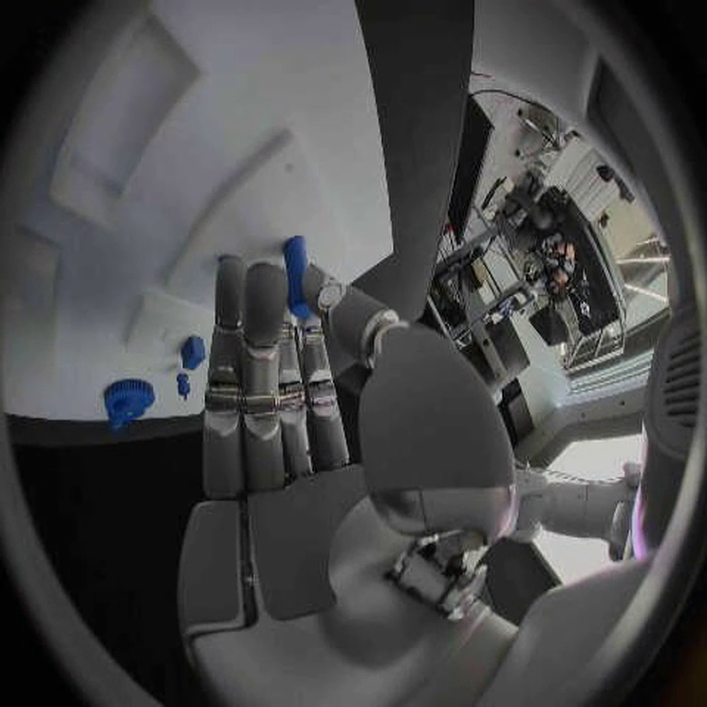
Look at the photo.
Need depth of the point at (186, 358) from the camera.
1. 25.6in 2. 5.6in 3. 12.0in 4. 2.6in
2
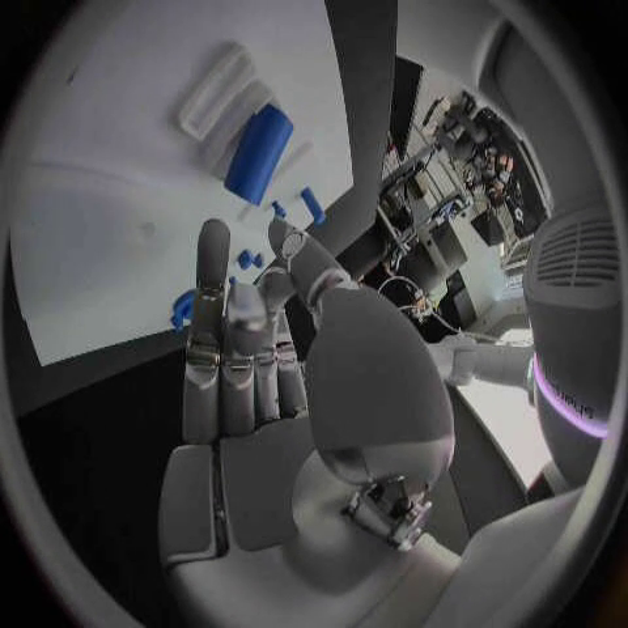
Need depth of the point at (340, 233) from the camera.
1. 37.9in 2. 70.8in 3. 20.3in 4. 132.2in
3
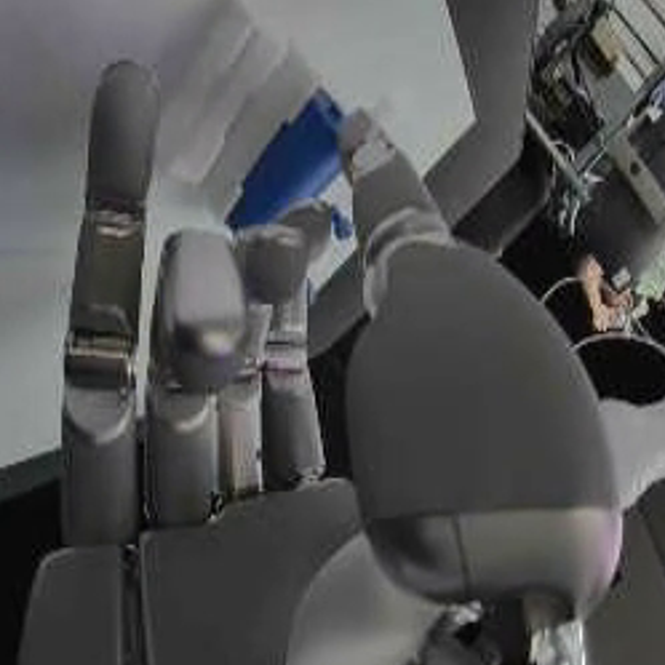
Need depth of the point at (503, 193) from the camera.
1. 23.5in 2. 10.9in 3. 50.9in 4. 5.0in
3
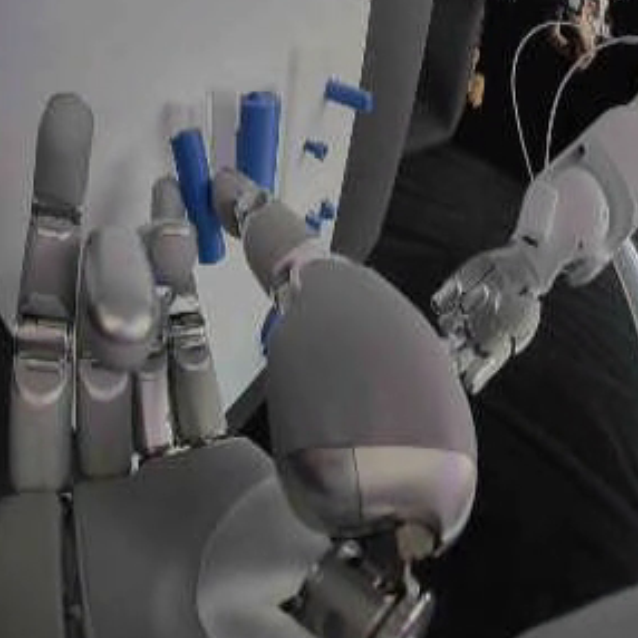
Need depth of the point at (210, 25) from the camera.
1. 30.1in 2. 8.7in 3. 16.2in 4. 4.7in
4
